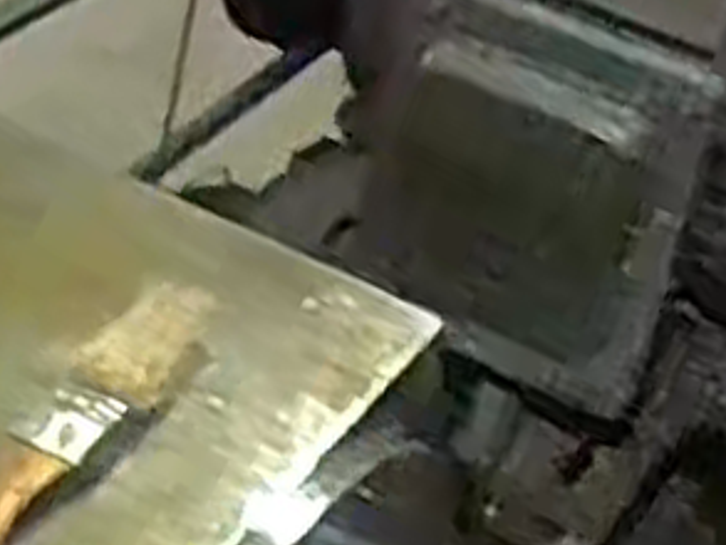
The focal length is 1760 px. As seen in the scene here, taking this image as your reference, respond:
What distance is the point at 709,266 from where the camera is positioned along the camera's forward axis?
0.629m

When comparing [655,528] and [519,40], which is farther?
[655,528]

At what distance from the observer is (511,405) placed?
703 millimetres

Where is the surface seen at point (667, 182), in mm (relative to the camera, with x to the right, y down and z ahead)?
(103, -31, 598)

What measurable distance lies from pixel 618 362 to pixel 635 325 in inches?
0.63

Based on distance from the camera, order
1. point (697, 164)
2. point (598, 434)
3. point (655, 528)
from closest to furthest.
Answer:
point (697, 164), point (598, 434), point (655, 528)

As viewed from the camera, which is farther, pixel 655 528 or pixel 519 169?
pixel 655 528

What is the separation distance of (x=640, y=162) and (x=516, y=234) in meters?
0.054

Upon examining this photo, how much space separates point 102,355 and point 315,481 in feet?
0.193

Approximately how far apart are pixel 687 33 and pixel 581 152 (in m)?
0.067

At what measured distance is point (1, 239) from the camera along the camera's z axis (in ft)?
1.699

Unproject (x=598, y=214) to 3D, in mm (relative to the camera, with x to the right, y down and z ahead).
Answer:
(81, -20, 604)

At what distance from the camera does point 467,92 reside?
61.6 centimetres

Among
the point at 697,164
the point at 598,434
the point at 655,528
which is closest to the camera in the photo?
the point at 697,164

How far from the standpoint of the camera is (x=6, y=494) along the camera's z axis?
389mm

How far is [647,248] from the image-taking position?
24.03 inches

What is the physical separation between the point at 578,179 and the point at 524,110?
30 millimetres

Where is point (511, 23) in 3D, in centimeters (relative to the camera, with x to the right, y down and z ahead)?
(5.2, -8.7, 61.9)

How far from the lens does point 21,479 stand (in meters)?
0.391

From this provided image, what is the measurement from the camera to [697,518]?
0.854 m

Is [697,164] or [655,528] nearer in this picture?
[697,164]

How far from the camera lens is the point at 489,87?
24.00 inches

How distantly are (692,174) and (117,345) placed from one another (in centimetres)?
25.1
